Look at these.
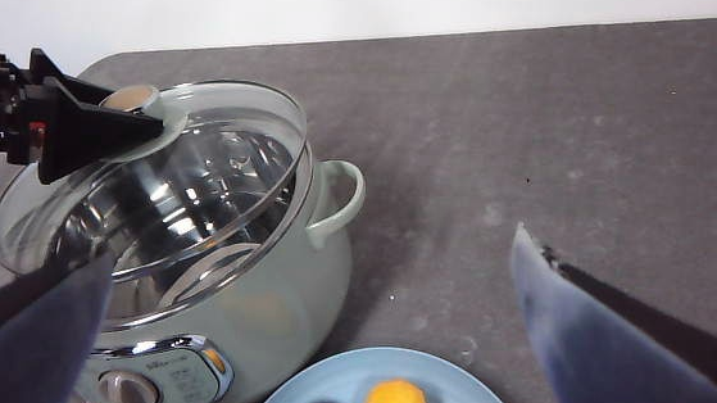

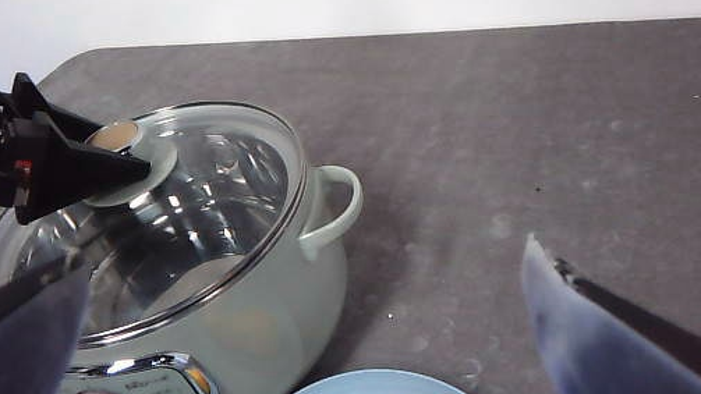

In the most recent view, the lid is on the left.
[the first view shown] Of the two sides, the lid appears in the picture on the left.
